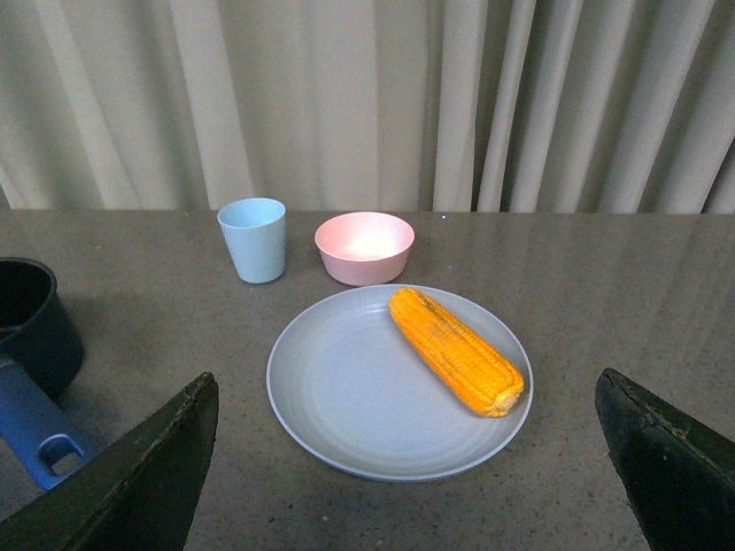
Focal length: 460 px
[request] If the hand keeps moving straight where it points, how far until the fingertips are level with the plate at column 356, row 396 in cm?
[reply] 21.6
[request] Which way should I jog the tool to line it up with the plate, left or right?
[reply] left
[request] wrist view, how much up or down to line the jaws with the plate in cm?
[reply] down by 21.4
